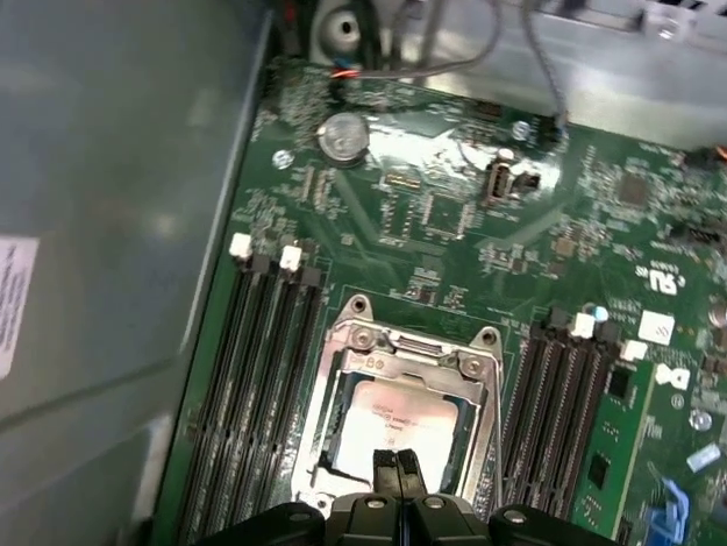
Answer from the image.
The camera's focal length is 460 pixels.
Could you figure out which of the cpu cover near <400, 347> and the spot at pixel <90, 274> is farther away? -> The cpu cover near <400, 347>.
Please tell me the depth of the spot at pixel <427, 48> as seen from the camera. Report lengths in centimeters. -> Approx. 21.1 centimeters.
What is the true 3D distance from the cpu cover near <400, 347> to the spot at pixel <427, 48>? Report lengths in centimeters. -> Approx. 13.6 centimeters.
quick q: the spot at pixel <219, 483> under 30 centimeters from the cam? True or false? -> True.
